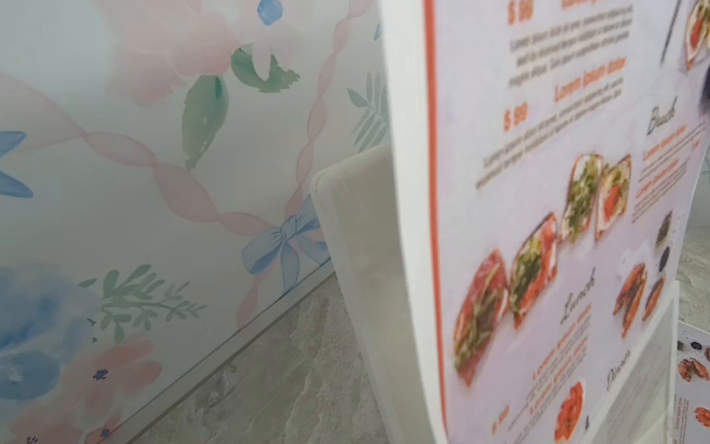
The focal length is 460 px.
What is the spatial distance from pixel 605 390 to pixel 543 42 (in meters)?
0.164

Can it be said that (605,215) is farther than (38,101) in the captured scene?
No

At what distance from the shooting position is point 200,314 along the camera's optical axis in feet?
1.934

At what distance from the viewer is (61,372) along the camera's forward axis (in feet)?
1.618

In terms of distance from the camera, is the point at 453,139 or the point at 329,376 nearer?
the point at 453,139

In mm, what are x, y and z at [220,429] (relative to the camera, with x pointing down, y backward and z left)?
(200, -529, 131)

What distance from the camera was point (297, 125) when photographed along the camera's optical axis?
58.7cm

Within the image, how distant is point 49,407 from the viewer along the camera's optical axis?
1.636 feet

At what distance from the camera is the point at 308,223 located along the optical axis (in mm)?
671

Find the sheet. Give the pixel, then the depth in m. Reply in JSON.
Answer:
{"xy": [571, 140], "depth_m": 0.106}

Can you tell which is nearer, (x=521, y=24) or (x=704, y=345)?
(x=521, y=24)

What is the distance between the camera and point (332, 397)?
21.25 inches

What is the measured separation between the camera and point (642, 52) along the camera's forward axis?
118 mm

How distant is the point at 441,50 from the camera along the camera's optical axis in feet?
0.224

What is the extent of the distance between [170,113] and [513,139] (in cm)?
43.7

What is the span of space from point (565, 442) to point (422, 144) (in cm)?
15.2

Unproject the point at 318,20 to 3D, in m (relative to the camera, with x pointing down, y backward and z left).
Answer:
(-0.218, -0.546, 0.037)

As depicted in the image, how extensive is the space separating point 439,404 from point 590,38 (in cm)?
8.2
